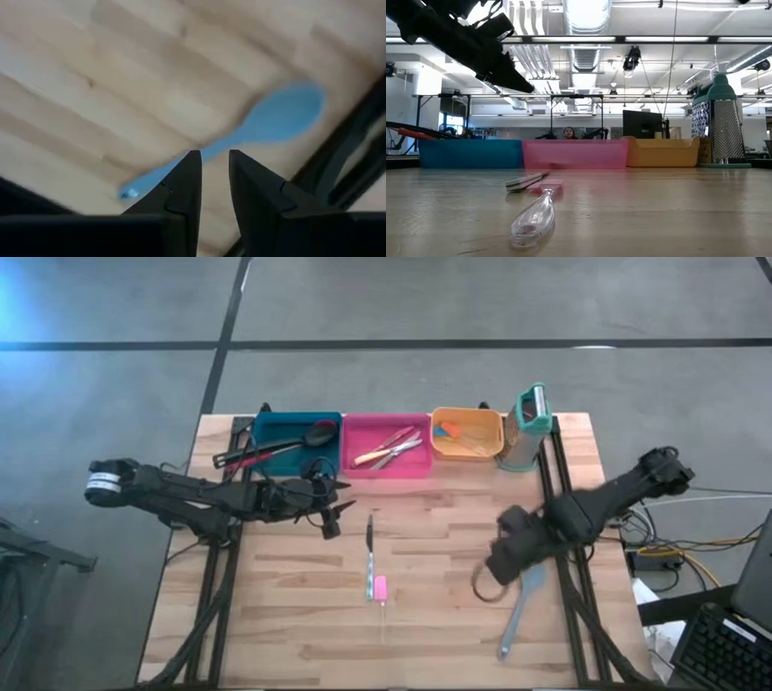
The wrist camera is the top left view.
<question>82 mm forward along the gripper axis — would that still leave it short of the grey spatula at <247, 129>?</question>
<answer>Yes</answer>
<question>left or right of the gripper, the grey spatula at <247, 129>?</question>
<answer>Right</answer>
